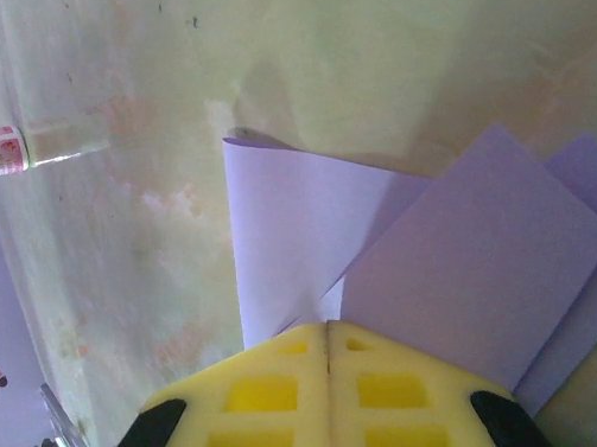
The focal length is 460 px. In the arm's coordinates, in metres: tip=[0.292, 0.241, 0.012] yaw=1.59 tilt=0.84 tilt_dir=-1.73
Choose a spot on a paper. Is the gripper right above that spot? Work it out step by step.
Paper: pixel (459, 256)
Going straight down, the gripper lands at: (337, 337)
Offset right in the picture ≈ 0.027 m
Offset up in the picture ≈ 0.028 m
Picture right, in the arm's axes = (cos(yaw), sin(yaw)) = (cos(1.59), sin(1.59)) = (-0.019, 1.000)
Picture up, in the arm's axes = (-sin(yaw), cos(yaw)) = (-1.000, -0.019)
Move = offset right · picture right + offset up · picture up = 0.027 · (-0.019, 1.000) + 0.028 · (-1.000, -0.019) = (-0.029, 0.026) m
New position = tip + move = (0.292, 0.241) + (-0.029, 0.026) = (0.263, 0.267) m
Length of the move = √((-0.029)² + 0.026²) = 0.039 m
Lined up (within 0.02 m)? 0.039 ≥ 0.02, so no
